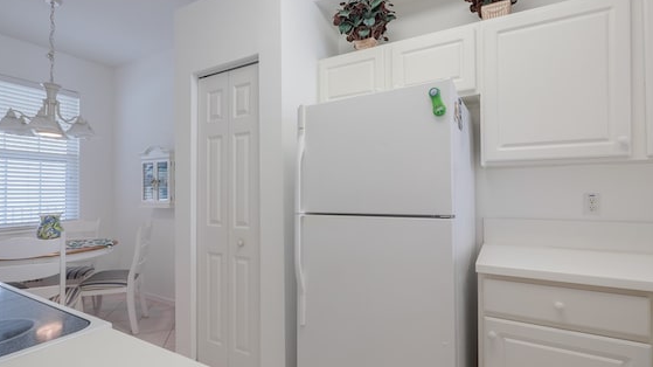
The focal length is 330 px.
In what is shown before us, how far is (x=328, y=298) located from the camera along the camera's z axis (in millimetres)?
1574

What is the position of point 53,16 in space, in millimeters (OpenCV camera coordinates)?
(-2416, -1467, 3021)

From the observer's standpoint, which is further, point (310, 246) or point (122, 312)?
point (122, 312)

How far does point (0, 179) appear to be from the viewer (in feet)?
10.9

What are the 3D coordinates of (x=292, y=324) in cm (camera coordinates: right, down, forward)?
(-19, 81, 189)

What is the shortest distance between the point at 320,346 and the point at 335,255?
45 cm

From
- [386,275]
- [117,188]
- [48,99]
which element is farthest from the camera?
[117,188]

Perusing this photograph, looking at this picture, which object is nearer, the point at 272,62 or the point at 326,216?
the point at 326,216

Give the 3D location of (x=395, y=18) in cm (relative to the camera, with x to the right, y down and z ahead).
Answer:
(45, -107, 221)

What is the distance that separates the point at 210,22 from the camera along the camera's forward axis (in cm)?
222

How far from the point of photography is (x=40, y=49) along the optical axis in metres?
3.59

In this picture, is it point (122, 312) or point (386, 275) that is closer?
point (386, 275)

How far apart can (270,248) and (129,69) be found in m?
3.44

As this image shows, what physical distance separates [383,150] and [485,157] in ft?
1.97

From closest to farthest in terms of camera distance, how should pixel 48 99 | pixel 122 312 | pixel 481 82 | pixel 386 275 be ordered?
pixel 386 275 → pixel 481 82 → pixel 48 99 → pixel 122 312

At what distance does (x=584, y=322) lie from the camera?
1.24 meters

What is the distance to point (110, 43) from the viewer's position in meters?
3.56

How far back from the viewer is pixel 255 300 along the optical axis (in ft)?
6.57

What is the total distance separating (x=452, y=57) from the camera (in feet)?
5.91

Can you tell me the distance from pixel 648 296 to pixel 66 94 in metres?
4.99

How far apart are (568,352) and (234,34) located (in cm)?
233

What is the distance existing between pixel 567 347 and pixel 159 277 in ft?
12.2

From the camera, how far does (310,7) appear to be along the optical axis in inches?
86.6
